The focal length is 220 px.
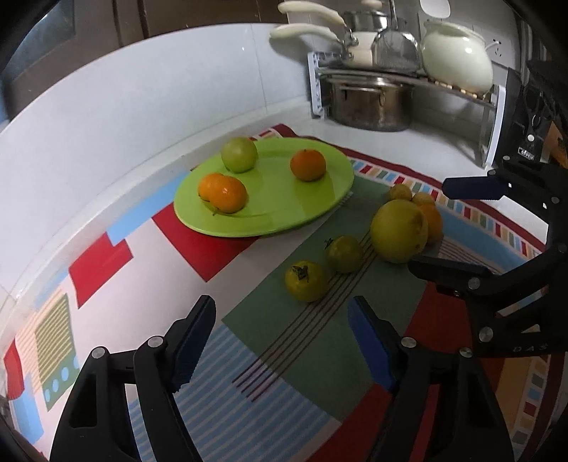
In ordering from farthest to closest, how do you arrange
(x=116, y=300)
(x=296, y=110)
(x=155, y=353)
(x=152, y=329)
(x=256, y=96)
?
(x=296, y=110) → (x=256, y=96) → (x=116, y=300) → (x=152, y=329) → (x=155, y=353)

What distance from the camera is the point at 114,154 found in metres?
0.220

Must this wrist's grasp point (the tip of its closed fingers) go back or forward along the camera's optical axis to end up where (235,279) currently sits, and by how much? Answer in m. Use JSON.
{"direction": "forward", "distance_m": 0.044}

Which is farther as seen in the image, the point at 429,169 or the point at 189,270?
the point at 429,169

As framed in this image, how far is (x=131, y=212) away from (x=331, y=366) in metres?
0.308

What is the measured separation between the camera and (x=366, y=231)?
0.191 metres

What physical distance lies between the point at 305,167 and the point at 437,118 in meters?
0.482

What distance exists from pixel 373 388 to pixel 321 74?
520 mm

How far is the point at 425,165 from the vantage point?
270mm

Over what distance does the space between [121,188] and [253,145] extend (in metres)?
0.202

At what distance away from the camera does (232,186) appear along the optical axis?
0.209 metres

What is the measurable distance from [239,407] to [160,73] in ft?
1.266

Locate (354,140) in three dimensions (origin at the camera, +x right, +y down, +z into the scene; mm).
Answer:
(132, -182, 349)

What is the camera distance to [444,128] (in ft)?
1.307

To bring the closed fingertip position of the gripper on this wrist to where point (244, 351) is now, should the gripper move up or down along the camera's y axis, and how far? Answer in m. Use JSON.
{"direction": "down", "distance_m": 0.039}

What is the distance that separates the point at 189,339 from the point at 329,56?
22.52 inches

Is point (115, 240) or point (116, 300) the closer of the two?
point (116, 300)

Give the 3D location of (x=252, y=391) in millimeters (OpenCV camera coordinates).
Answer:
(-18, 93, 112)

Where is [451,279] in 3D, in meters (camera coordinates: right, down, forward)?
(0.091, 0.021, 0.089)

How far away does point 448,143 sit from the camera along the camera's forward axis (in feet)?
1.099

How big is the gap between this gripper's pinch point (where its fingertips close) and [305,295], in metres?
0.018

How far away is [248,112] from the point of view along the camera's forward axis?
355 mm

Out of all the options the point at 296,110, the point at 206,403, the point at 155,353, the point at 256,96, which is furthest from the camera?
the point at 296,110

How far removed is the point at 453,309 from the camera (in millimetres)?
123

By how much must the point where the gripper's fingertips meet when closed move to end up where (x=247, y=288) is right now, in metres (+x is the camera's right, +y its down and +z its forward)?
(-0.026, 0.003, 0.037)

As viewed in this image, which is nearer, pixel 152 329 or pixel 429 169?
pixel 152 329

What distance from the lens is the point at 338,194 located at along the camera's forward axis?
0.204 metres
